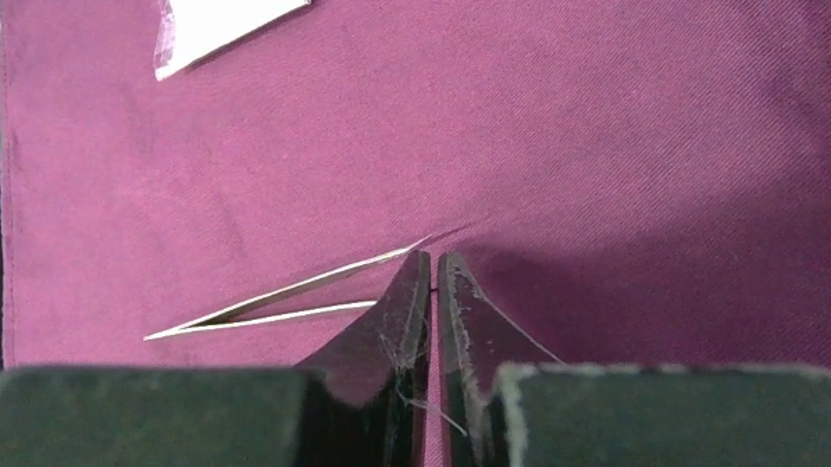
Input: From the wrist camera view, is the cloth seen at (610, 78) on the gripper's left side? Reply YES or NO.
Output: NO
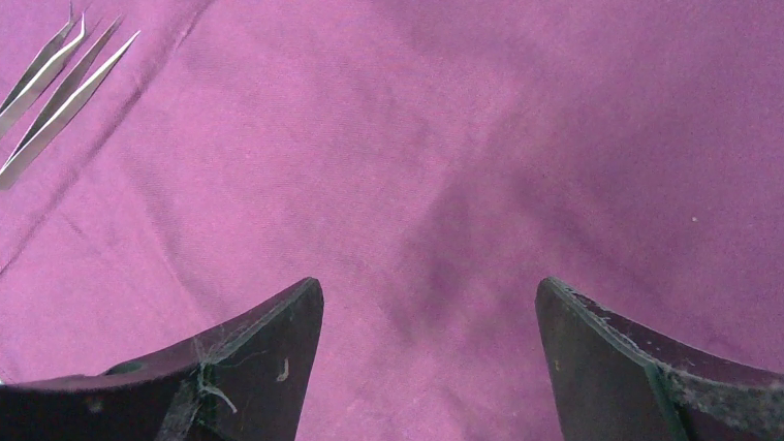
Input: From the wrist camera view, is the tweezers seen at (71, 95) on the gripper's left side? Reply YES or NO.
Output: YES
